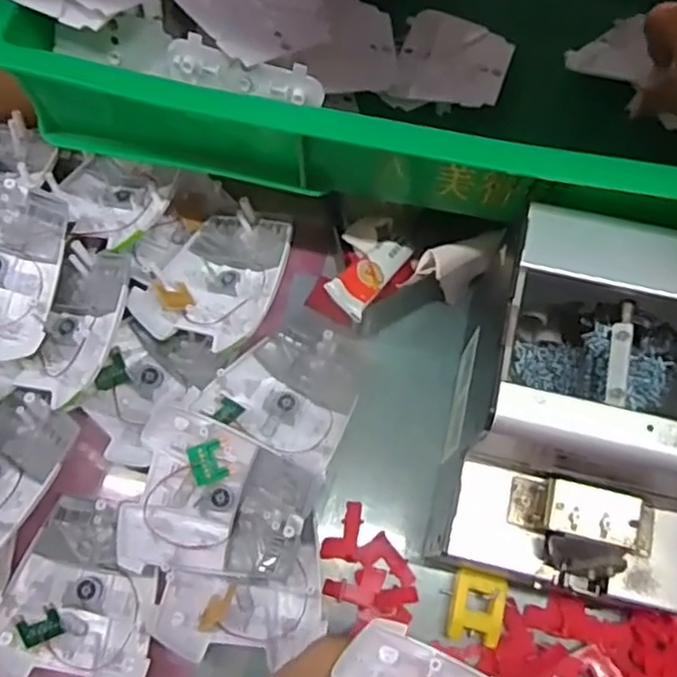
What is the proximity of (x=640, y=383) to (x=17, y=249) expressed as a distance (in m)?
0.40

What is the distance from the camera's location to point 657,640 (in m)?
0.39

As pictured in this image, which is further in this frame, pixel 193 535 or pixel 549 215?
pixel 193 535

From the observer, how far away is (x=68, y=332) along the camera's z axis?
1.402 ft

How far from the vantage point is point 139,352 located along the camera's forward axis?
462mm

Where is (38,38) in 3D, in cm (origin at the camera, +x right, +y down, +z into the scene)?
(-16.1, -16.1, 35.6)

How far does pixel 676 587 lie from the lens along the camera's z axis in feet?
1.11

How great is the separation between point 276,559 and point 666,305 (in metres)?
0.26

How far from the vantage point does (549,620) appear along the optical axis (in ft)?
1.34

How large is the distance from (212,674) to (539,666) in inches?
7.66

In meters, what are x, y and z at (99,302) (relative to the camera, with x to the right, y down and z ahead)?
(-0.155, -0.023, 0.430)

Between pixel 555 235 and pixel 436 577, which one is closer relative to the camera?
pixel 555 235

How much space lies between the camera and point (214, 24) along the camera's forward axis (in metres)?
0.34

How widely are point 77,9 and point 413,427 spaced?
31.1 cm

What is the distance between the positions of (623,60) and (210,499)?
0.36 metres

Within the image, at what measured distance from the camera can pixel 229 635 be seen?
1.277ft

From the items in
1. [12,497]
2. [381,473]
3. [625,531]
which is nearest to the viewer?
[625,531]

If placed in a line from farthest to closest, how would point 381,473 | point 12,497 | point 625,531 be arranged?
point 381,473 > point 12,497 > point 625,531

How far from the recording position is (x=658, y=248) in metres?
0.33

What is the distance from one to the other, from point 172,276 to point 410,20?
228 mm

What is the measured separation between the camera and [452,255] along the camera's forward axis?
1.383 ft

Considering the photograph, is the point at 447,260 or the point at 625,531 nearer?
the point at 625,531

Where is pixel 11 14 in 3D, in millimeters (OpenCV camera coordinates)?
(-167, -166, 339)
